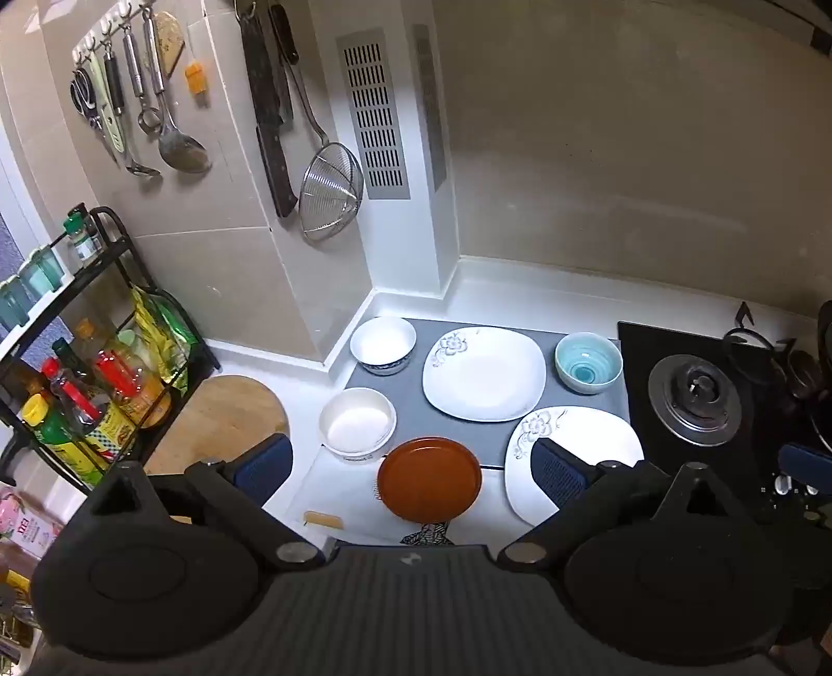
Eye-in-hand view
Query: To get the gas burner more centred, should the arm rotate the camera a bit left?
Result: no
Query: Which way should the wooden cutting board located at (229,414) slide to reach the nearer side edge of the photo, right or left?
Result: left
